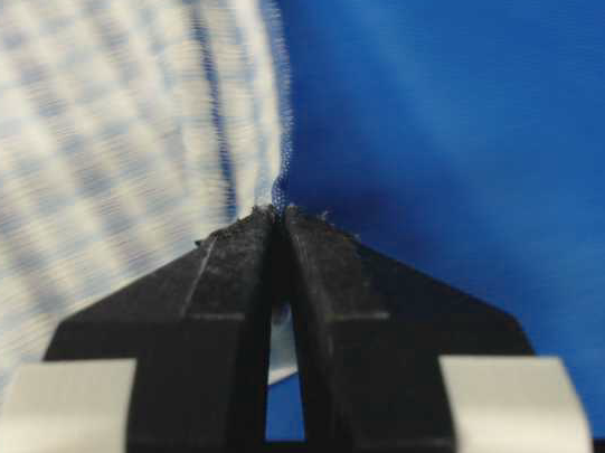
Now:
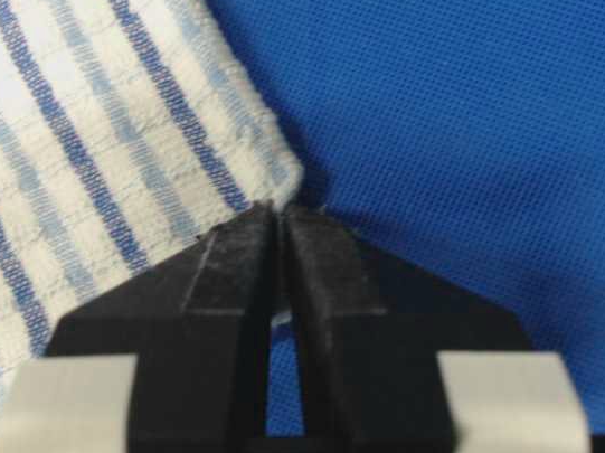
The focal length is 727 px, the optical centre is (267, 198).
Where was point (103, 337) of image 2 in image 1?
on the gripper
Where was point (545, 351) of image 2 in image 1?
on the gripper
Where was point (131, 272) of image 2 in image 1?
on the gripper
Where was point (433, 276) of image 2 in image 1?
on the gripper
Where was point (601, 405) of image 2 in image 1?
on the gripper
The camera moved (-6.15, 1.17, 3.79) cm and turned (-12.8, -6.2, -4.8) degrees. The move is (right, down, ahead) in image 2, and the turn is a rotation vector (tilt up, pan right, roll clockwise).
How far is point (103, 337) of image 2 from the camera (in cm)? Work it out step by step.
In image 1: it moves with the camera, so can't triangulate
Depth ~ 8.8 cm
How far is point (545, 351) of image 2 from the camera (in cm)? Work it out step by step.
In image 1: it moves with the camera, so can't triangulate
Depth ~ 7.9 cm
